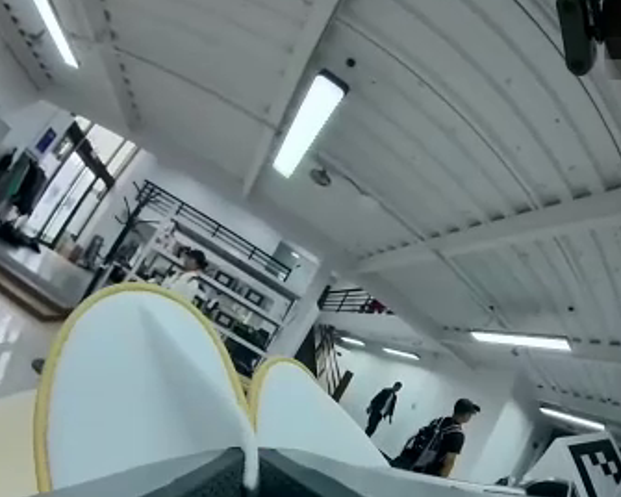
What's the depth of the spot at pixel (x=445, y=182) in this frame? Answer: 2.558 metres
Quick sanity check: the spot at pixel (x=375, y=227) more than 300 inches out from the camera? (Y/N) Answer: N
